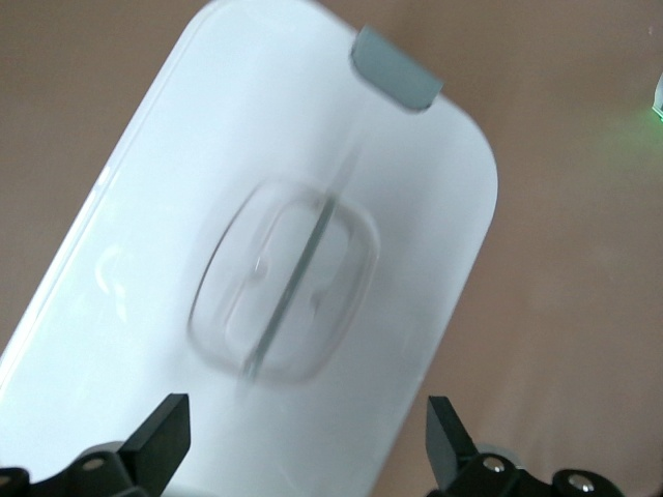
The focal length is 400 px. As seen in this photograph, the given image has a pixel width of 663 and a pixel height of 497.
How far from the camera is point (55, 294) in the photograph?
0.20m

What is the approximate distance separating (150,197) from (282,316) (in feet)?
0.34

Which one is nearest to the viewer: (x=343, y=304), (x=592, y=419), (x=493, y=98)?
(x=343, y=304)

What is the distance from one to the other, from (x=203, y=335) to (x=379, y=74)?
19.9 centimetres

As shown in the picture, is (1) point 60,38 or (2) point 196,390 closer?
(2) point 196,390

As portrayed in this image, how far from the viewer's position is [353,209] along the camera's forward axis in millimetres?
262

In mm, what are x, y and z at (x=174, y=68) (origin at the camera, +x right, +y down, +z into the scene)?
(-87, -100, 216)

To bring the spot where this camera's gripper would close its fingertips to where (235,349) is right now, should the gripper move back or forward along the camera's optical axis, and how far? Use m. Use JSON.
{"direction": "forward", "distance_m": 0.076}

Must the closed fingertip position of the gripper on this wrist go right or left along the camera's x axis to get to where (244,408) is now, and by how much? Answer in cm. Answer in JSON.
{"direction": "left", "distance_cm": 4.4}

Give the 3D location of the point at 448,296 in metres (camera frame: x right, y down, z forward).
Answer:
(0.081, 0.031, 0.288)

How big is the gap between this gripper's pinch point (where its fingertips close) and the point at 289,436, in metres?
0.11

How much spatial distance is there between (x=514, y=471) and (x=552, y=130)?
1.676 ft

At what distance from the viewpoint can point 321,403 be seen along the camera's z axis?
0.852 feet

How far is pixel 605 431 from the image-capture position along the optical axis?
0.58 metres

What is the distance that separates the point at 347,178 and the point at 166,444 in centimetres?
18.2

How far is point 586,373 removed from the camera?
55.3 cm

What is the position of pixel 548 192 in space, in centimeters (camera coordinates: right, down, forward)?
(27.3, -7.8, 50.9)

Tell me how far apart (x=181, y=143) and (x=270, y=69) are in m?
0.07

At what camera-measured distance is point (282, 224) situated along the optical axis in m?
0.25

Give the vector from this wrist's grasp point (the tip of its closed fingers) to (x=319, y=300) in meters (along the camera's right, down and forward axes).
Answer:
(0.001, -0.032, 0.093)

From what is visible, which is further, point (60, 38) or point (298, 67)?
point (60, 38)

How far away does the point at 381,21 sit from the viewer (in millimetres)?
430

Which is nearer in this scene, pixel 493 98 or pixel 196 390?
pixel 196 390

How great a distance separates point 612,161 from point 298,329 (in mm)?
522

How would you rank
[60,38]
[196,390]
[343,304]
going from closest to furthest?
1. [196,390]
2. [343,304]
3. [60,38]

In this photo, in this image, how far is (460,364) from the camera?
0.48 metres

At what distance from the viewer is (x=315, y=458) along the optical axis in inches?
10.23
